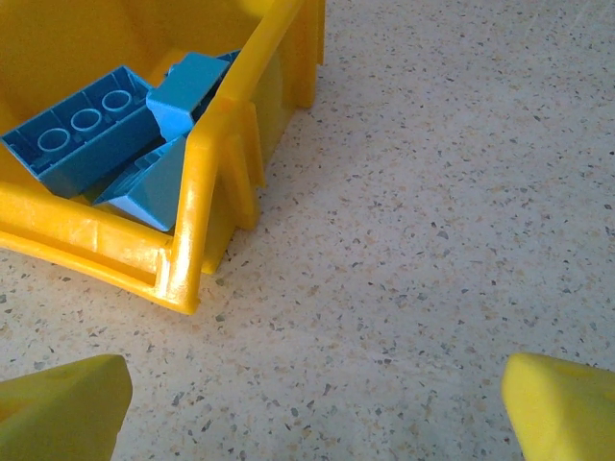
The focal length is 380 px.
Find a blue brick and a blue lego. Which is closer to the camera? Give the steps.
Blue brick: pixel (180, 100), depth ≈ 14.1 cm
Blue lego: pixel (82, 138), depth ≈ 16.8 cm
Compare the depths: 14.1 < 16.8
Answer: blue brick
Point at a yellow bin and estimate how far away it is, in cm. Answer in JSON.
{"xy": [61, 43], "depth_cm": 17.7}
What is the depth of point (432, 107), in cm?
23.2
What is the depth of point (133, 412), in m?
0.15
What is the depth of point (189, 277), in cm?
13.4
